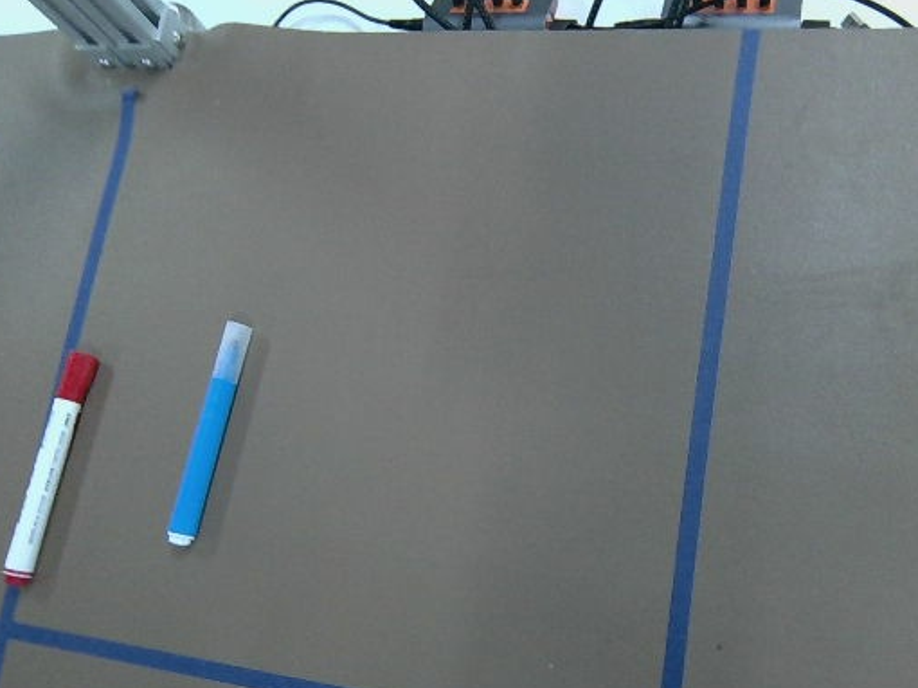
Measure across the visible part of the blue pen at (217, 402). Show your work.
Real size ~ 13.9 cm
Endpoints: (179, 544), (239, 323)
Size in the image = sqrt((239 - 179)**2 + (544 - 323)**2) = 229 px
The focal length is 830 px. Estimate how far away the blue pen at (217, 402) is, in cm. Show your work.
Distance = focal length * real size / size in the image = 830 * 13.9 / 229 = 50.4 cm
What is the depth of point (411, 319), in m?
0.500
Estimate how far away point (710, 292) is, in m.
0.459
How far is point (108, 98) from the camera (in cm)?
59.9
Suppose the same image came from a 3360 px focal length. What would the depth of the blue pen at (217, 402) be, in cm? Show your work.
Distance = focal length * real size / size in the image = 3360 * 13.9 / 229 = 203.9 cm
